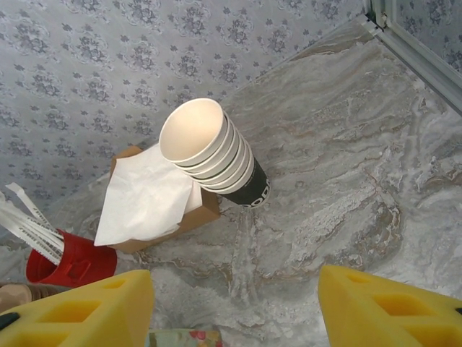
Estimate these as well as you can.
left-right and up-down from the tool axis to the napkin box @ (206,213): 0.042 m to the left, 0.186 m down
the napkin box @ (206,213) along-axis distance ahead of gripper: 0.324 m
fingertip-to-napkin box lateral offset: 0.042 m to the left
